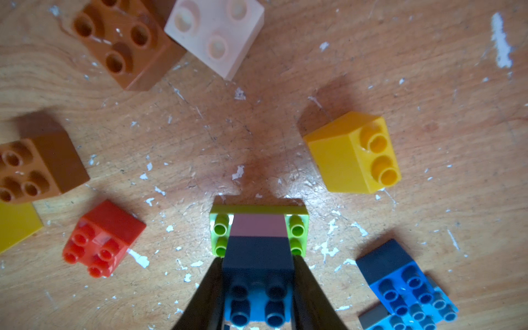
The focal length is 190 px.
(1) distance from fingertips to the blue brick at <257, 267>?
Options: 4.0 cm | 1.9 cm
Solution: 1.9 cm
